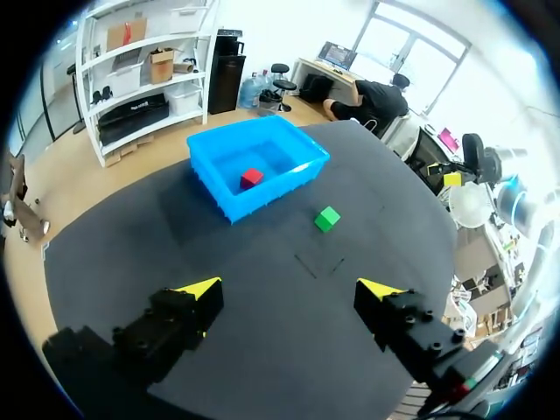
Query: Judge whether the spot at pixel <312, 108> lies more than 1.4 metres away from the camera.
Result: Yes
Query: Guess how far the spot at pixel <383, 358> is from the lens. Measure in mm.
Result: Estimated at 215 millimetres.
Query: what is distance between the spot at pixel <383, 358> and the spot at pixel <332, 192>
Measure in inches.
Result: 14.2 inches
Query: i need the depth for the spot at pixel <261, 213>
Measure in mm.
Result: Looks like 314 millimetres.
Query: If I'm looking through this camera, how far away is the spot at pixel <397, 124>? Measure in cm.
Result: 214.9 centimetres from the camera.
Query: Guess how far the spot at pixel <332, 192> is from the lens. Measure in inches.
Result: Estimated at 15.7 inches.
